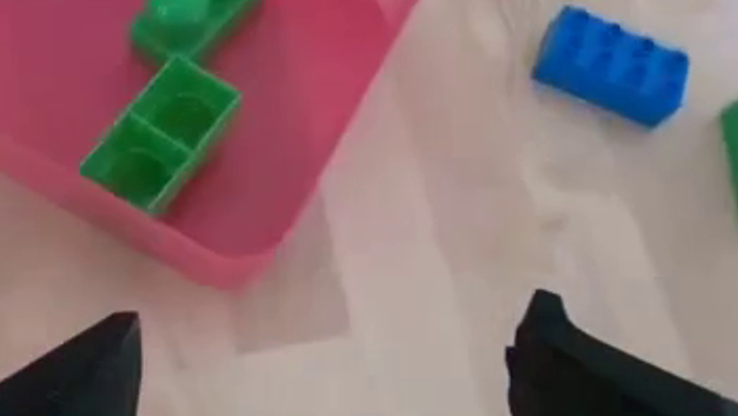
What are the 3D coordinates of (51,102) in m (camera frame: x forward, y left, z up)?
(0.278, 0.138, 0.046)

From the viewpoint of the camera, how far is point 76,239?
0.853ft

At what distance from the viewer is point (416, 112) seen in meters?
0.322

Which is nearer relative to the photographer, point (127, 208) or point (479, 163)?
point (127, 208)

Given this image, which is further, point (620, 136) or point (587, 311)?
point (620, 136)

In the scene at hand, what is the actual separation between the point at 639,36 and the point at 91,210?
0.259 m

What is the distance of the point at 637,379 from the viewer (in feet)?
0.277

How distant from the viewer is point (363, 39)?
0.330 m

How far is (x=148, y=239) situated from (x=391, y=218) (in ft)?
0.362

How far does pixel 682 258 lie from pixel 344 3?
19.2 centimetres

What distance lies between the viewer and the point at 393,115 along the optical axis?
31.8 centimetres

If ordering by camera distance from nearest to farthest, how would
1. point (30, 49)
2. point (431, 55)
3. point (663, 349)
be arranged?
1. point (30, 49)
2. point (663, 349)
3. point (431, 55)

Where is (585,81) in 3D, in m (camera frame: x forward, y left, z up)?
(0.335, -0.097, 0.058)

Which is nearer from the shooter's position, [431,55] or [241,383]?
[241,383]

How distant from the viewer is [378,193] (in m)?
0.302

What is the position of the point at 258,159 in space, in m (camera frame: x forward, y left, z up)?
(0.293, 0.049, 0.021)

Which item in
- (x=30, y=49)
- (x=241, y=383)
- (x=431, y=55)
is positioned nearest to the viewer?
(x=241, y=383)

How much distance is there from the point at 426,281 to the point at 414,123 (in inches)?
2.94

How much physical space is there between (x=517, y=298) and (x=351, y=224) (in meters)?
0.076

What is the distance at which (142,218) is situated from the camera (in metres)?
0.209

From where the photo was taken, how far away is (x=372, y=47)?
32.9cm

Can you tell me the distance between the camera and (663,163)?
0.344 meters

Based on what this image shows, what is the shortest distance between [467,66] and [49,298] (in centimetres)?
21.8
